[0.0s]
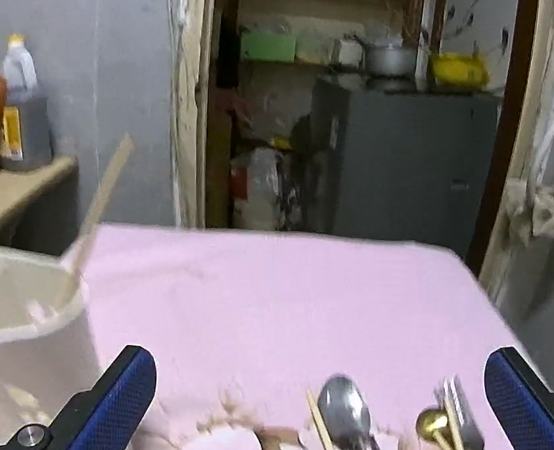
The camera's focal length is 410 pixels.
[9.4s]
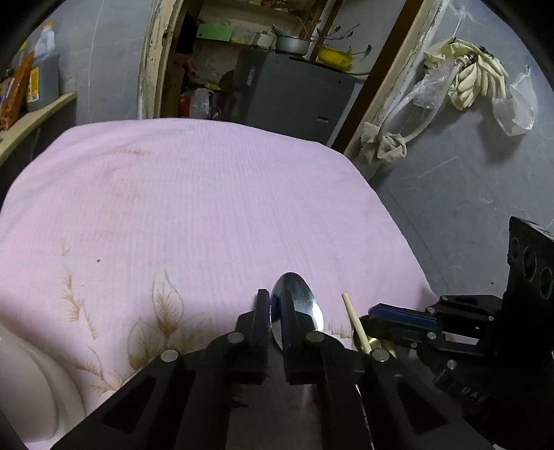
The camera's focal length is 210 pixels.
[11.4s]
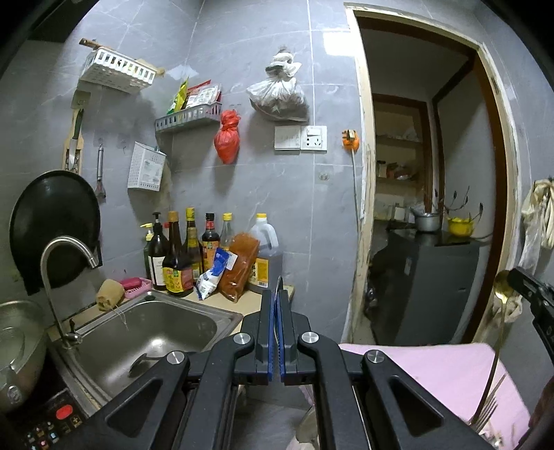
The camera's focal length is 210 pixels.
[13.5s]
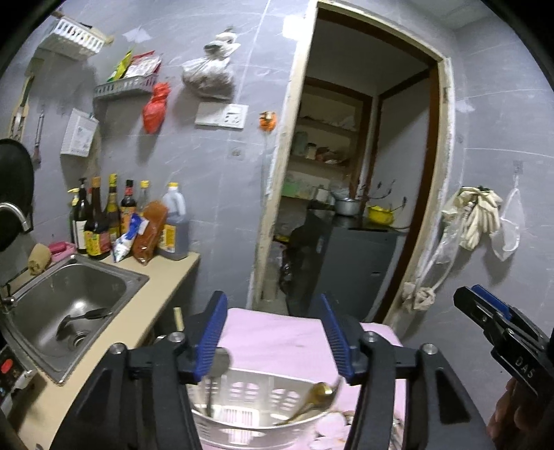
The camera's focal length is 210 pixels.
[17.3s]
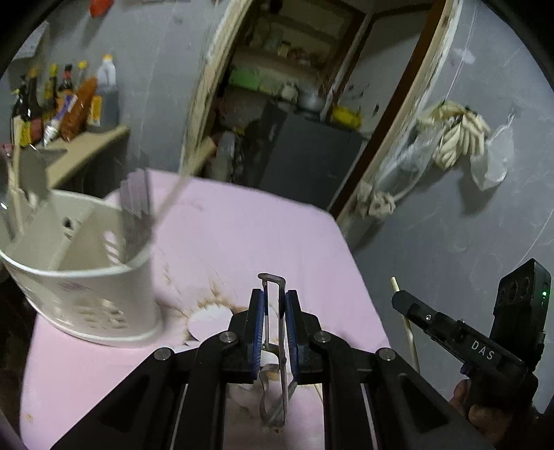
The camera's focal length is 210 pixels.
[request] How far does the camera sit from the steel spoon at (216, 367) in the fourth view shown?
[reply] about 19.9cm
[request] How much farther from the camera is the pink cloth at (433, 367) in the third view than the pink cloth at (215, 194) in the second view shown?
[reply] 13.3cm
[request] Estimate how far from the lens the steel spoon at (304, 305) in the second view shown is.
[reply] about 11.8cm
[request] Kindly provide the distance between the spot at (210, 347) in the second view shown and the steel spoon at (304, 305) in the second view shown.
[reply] about 6.2cm
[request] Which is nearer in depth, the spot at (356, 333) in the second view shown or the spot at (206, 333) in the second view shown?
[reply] the spot at (206, 333) in the second view shown
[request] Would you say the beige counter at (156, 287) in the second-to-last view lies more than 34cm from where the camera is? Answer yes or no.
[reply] yes
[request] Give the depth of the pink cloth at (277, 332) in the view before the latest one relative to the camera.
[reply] about 45.1cm
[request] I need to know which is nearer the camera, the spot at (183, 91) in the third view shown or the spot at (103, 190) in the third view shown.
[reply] the spot at (103, 190) in the third view shown
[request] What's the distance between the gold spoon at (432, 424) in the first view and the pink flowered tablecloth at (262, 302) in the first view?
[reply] about 18.5cm
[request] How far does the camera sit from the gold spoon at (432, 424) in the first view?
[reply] about 24.4cm
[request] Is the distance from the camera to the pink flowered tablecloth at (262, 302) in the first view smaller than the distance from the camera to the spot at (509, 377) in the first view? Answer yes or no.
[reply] no
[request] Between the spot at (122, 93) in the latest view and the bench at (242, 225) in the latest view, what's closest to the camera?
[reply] the bench at (242, 225) in the latest view
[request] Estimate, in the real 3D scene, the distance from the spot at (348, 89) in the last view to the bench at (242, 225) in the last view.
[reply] about 141.9cm
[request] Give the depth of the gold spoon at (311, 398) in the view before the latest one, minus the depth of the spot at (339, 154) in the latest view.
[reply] -91.8cm
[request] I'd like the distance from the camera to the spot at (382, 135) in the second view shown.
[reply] about 53.0cm
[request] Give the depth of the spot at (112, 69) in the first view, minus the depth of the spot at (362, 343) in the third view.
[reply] -75.7cm
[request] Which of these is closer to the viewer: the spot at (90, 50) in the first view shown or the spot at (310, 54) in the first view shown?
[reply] the spot at (90, 50) in the first view shown
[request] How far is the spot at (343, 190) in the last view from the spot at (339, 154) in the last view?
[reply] about 29.1cm
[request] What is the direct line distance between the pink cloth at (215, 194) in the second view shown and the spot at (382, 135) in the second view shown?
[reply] about 59.9cm
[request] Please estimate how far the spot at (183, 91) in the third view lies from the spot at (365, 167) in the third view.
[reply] about 73.1cm
